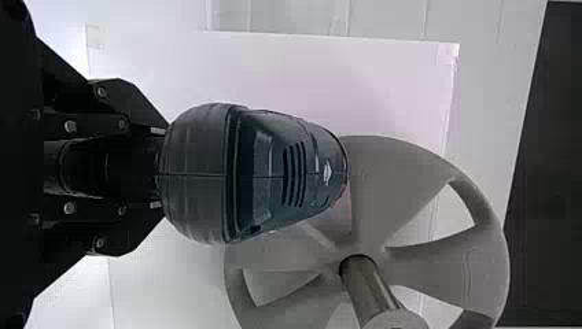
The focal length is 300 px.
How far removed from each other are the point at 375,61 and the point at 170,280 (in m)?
0.355

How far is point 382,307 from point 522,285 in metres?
1.252

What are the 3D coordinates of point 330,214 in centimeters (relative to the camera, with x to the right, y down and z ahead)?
(4.8, 5.7, 35.4)

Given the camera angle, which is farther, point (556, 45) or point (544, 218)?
point (544, 218)

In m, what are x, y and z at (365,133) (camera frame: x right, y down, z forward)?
(0.087, -0.038, 0.342)

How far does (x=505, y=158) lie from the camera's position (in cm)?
96.9

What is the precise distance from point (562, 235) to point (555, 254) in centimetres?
7.8

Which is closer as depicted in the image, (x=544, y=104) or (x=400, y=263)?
(x=400, y=263)

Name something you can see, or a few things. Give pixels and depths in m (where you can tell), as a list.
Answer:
- drill (275, 167)
- wheel (446, 267): 0.283 m
- round metal shaft (371, 291): 0.254 m

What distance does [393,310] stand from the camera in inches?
8.42

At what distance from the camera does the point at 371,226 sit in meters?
0.292

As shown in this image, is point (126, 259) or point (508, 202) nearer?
point (126, 259)

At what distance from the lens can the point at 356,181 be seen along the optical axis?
27.9 centimetres

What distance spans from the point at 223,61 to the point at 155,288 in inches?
11.24

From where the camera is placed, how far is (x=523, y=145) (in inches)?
38.79

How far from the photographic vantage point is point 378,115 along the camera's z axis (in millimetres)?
338

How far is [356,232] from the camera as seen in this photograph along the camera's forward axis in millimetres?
302

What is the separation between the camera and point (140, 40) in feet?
1.027
